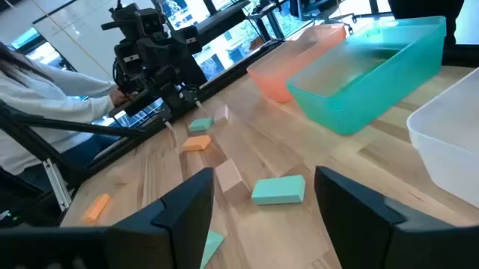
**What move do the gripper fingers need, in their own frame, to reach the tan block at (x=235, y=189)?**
Left 2.3 cm / down 12.0 cm / forward 17.2 cm.

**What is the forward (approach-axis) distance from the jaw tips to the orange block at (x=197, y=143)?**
About 37.0 cm.

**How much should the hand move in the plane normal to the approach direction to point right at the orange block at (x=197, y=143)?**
Left 10.9 cm / down 13.7 cm.

